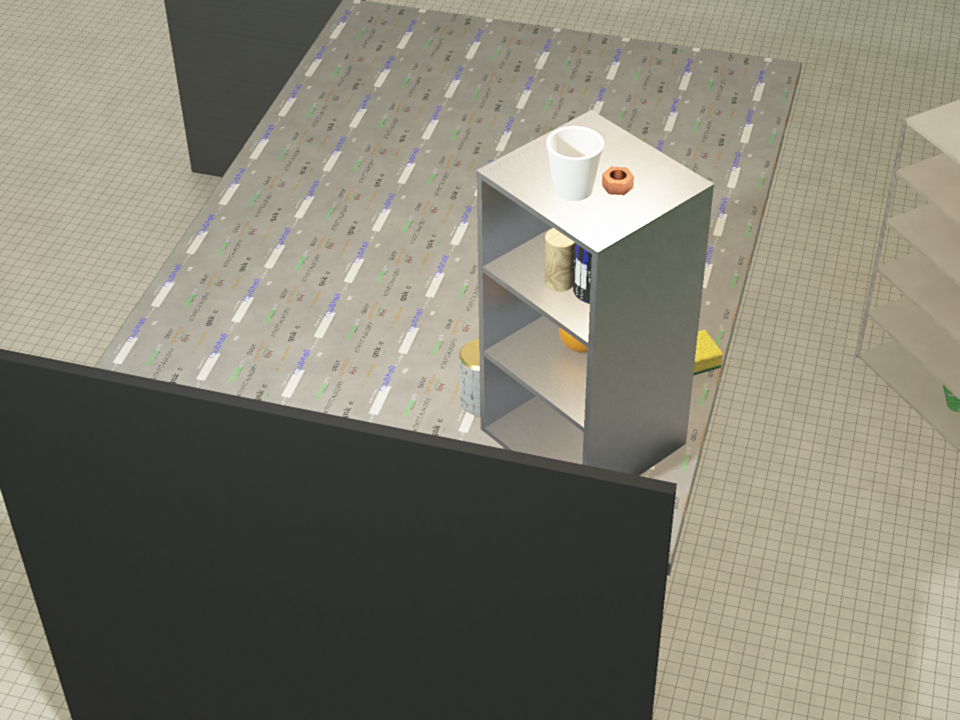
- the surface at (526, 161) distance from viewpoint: 2.27m
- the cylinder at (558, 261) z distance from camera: 2.29m
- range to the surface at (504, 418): 2.61m
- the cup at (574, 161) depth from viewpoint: 2.15m
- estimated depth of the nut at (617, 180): 2.21m
